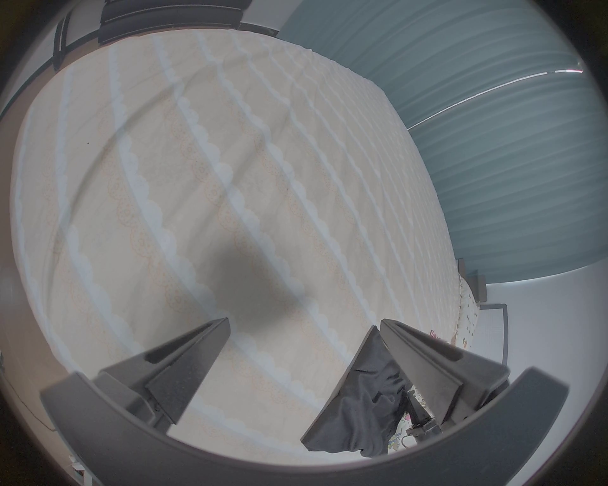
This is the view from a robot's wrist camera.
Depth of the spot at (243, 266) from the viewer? Approximately 5.8 inches.
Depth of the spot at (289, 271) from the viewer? Approximately 6.9 inches.
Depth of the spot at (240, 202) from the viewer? Approximately 6.1 inches.
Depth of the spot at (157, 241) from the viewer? Approximately 4.2 inches.
